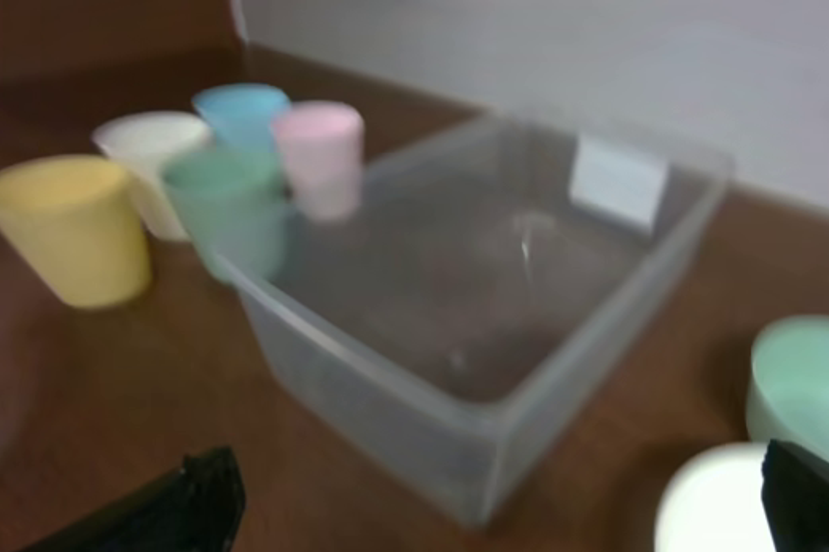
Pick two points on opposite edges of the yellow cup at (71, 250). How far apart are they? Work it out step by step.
Real size ≈ 10.7 cm
Edges: (51, 158), (85, 308)
Apparent size = √((85 − 51)² + (308 − 158)²) = 154 px
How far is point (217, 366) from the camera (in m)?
0.328
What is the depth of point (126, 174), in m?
0.351
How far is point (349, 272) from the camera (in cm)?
35.2
